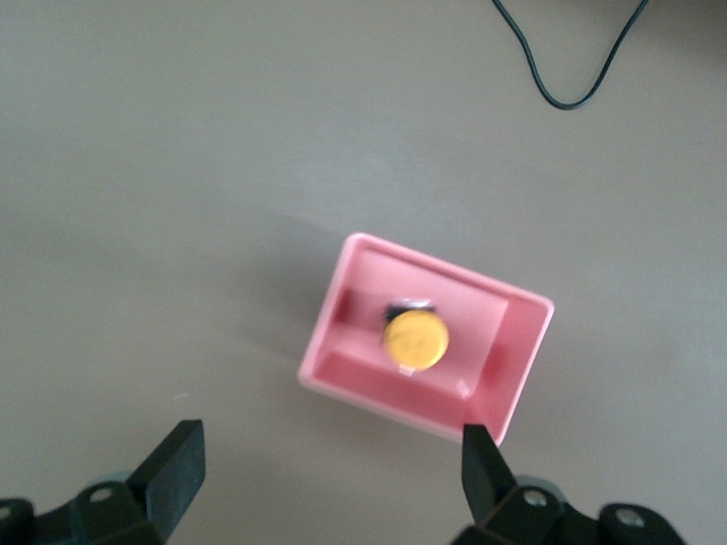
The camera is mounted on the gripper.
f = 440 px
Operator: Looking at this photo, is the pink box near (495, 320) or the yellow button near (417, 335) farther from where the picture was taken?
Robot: pink box
